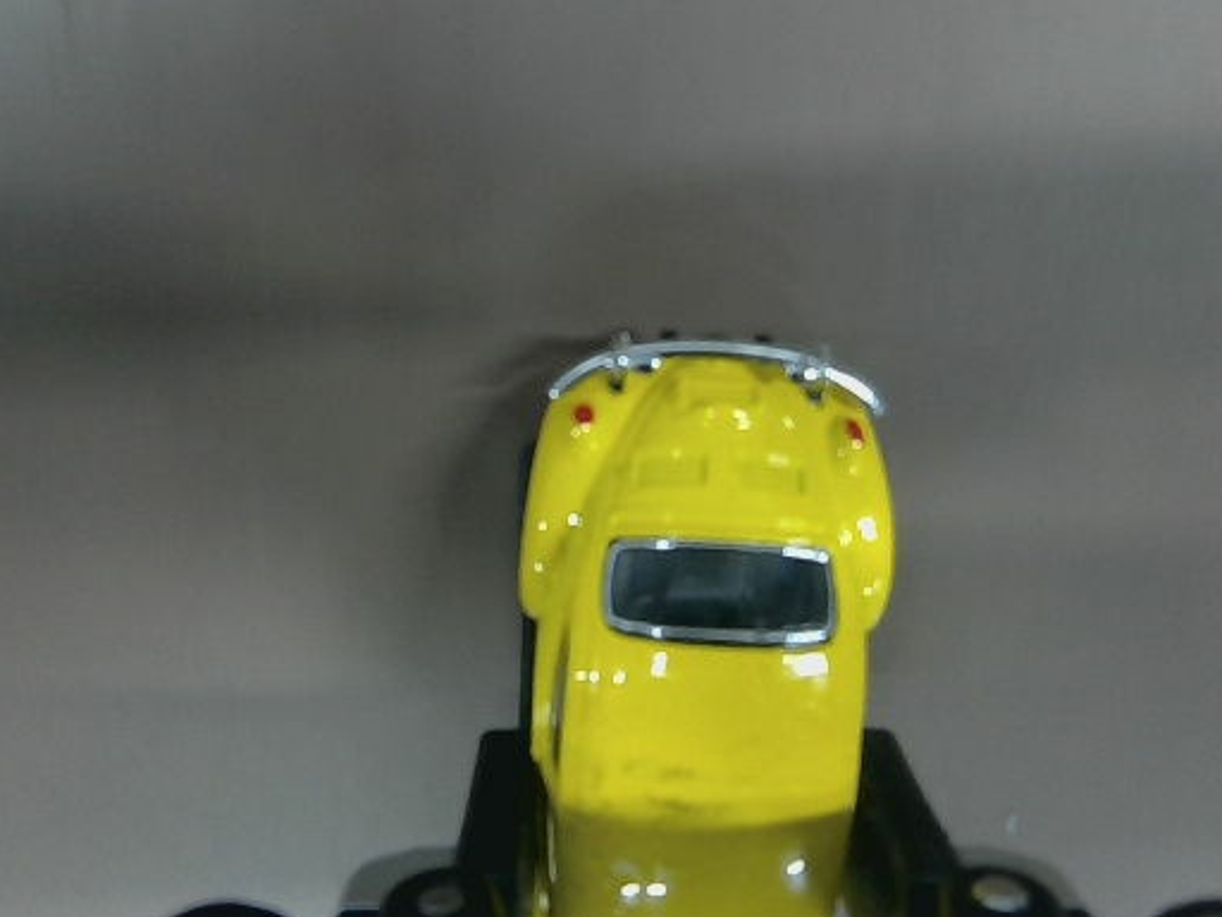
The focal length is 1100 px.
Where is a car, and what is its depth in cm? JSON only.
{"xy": [710, 517], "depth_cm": 13.0}
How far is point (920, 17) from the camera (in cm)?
13.4
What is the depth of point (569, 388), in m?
0.14
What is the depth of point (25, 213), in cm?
14.3
